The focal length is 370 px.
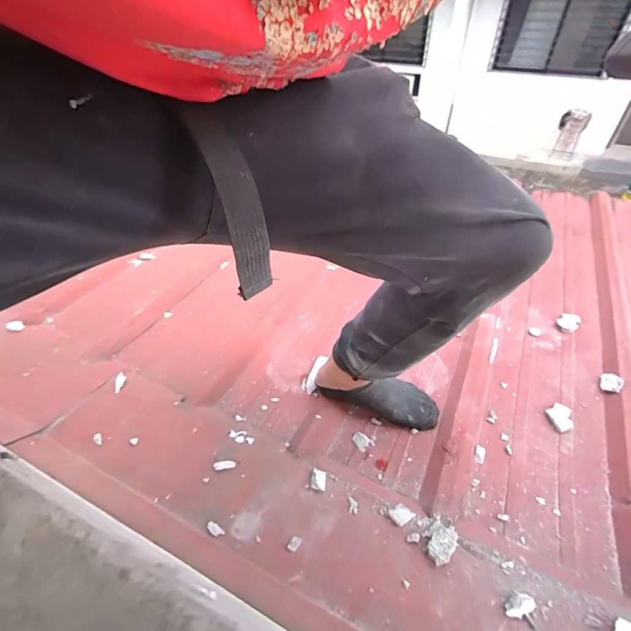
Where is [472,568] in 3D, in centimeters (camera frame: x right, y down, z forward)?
(22.3, 36.0, 52.5)

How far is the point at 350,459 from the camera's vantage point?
0.68 m

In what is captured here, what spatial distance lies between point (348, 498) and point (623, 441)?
0.55 m

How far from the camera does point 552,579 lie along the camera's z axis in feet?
1.66

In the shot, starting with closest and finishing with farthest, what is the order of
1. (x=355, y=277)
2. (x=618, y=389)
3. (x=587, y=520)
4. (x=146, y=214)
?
(x=146, y=214) → (x=587, y=520) → (x=618, y=389) → (x=355, y=277)

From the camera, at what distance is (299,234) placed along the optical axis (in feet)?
0.97

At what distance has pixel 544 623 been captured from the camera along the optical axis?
0.48 meters

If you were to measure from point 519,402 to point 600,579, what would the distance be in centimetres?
30.6

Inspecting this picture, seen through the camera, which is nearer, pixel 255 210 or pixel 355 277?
pixel 255 210

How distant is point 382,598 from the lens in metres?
0.50

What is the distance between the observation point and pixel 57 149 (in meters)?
0.16

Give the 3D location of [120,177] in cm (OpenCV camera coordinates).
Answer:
(-9.9, -7.0, 18.6)

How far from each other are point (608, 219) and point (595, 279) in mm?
462

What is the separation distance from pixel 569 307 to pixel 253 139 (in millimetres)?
1030

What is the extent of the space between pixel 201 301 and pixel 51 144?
2.947 feet

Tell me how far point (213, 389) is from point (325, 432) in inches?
10.15

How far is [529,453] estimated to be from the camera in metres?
0.69

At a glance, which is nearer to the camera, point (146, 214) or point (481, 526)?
point (146, 214)

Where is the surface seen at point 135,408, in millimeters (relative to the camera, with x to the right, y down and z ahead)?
(-358, 184, 731)

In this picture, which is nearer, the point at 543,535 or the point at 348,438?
the point at 543,535

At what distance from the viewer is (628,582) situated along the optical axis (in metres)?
0.54

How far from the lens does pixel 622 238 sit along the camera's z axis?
51.58 inches

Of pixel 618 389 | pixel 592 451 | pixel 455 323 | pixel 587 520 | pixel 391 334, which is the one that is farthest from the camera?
pixel 618 389
